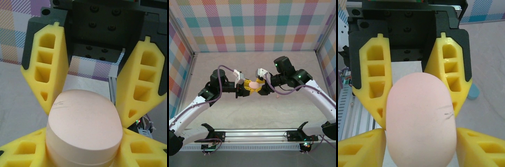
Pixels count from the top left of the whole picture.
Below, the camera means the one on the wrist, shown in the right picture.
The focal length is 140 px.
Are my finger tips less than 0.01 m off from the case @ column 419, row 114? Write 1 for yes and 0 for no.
0
